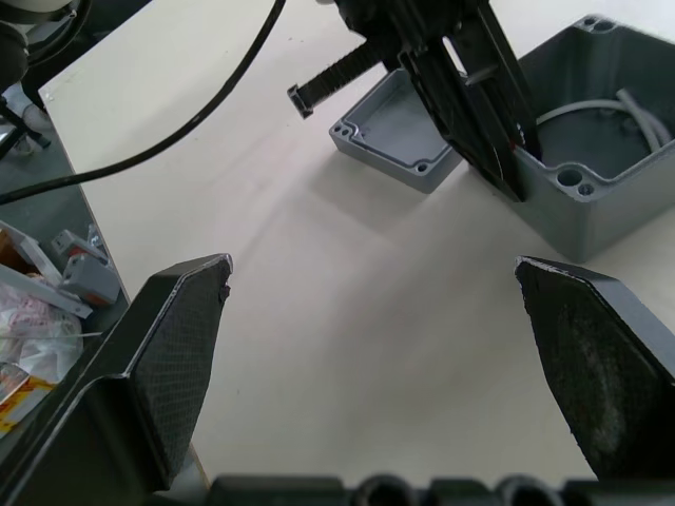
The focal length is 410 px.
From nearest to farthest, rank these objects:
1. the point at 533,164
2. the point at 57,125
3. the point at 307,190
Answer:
the point at 533,164 → the point at 307,190 → the point at 57,125

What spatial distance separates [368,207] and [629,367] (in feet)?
0.54

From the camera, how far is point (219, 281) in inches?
3.85

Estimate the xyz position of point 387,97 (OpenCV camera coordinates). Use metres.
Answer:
(0.031, -0.096, 0.261)

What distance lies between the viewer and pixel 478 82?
0.493 feet

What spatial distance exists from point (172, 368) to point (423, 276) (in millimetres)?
134

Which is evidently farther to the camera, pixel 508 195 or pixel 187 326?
pixel 508 195

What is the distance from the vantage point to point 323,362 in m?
0.18

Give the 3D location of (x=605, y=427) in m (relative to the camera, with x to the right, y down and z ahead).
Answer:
(0.045, 0.030, 0.069)

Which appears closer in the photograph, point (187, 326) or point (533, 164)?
point (187, 326)

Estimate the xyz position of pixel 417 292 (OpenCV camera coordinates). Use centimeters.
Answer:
(3.5, 1.9, 18.2)

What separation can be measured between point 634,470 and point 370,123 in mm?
225

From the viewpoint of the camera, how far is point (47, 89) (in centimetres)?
54.7

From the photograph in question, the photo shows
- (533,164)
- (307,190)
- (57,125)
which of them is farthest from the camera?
(57,125)

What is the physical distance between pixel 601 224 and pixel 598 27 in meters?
0.10

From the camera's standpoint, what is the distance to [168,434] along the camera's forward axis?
0.07 meters

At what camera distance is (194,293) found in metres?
0.08

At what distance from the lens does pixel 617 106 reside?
0.614 feet

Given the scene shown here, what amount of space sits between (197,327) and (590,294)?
7.3 centimetres

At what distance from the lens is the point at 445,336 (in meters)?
0.17

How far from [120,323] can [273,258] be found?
0.16 m

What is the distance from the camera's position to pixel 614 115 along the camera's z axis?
196 mm

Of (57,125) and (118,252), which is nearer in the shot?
(118,252)
